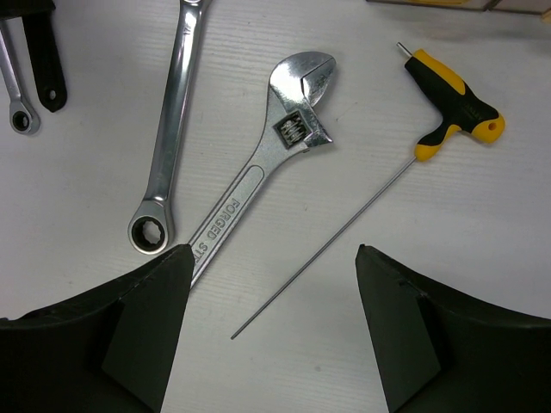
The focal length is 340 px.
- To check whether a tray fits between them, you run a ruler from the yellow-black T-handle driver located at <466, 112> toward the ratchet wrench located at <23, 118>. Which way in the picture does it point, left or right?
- left
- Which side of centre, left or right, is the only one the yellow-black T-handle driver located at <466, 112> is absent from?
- left
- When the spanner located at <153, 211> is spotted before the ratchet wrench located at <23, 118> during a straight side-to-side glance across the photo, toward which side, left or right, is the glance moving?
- left
